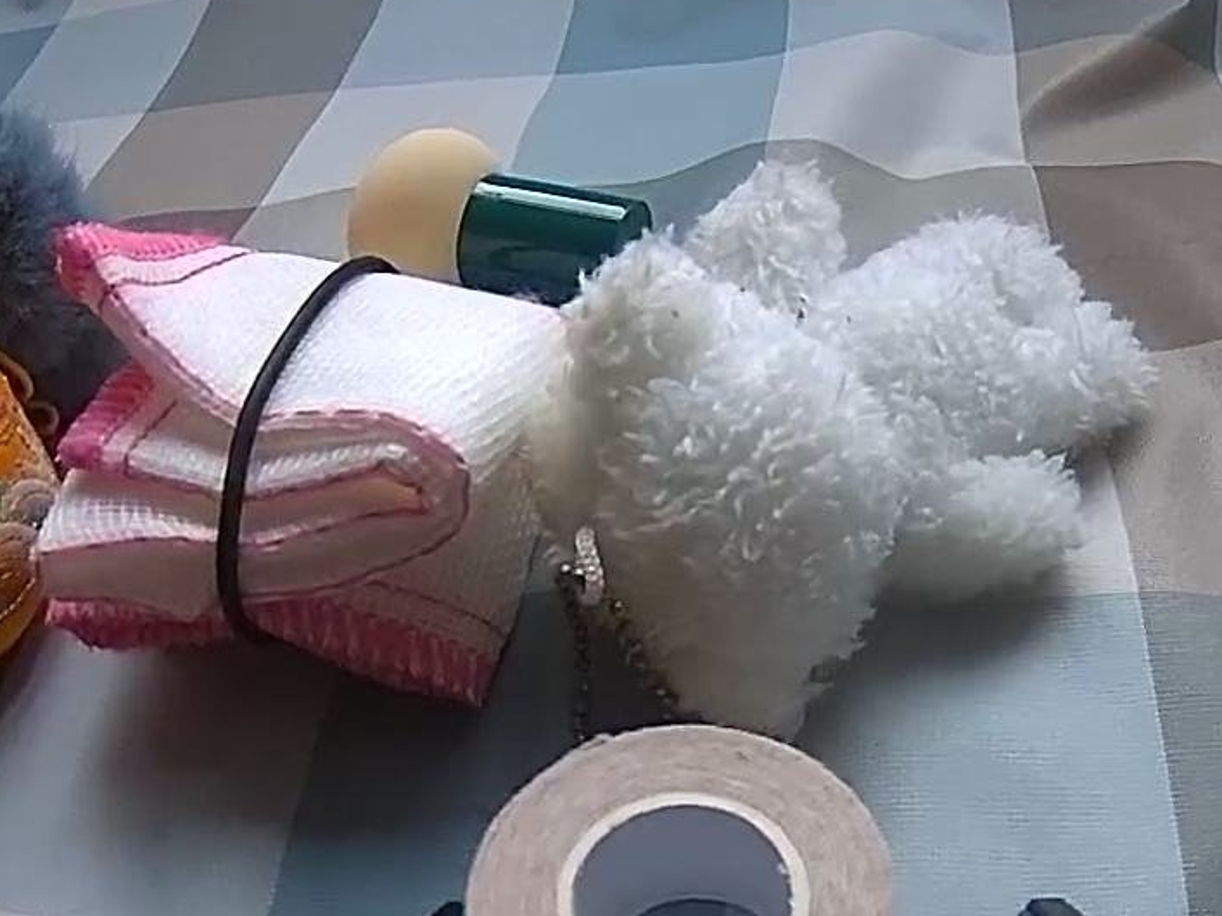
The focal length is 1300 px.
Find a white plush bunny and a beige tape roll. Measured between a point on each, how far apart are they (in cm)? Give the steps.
White plush bunny: pixel (778, 432), depth ≈ 15.9 cm
Beige tape roll: pixel (654, 816), depth ≈ 14.5 cm
Difference in the image plane ≈ 4.7 cm
Depth difference = 15.9 - 14.5 = 1.4 cm
Straight-line distance = √(difference in the image plane² + depth difference²) = √(4.7² + 1.4²) = 4.9 cm
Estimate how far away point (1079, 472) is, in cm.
21.4
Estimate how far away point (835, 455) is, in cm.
16.3
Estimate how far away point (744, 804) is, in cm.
14.4
